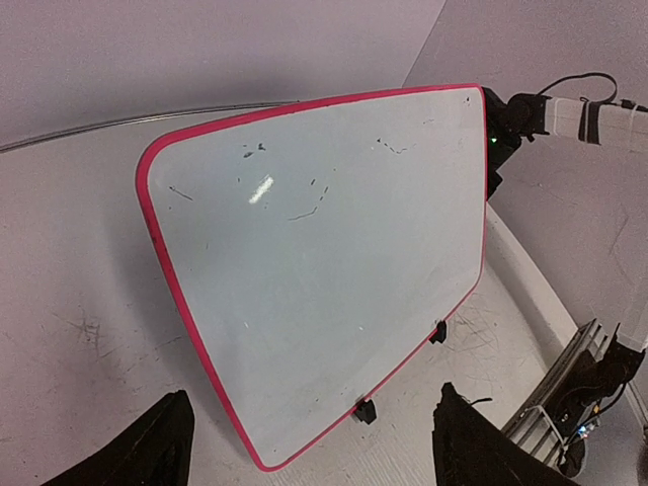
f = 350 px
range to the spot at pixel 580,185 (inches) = 20.9
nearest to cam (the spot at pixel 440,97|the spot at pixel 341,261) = spot at pixel 341,261
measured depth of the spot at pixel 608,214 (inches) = 19.3
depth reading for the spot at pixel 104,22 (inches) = 15.8
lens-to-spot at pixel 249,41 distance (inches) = 22.3
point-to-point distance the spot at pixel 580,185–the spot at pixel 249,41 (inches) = 27.3
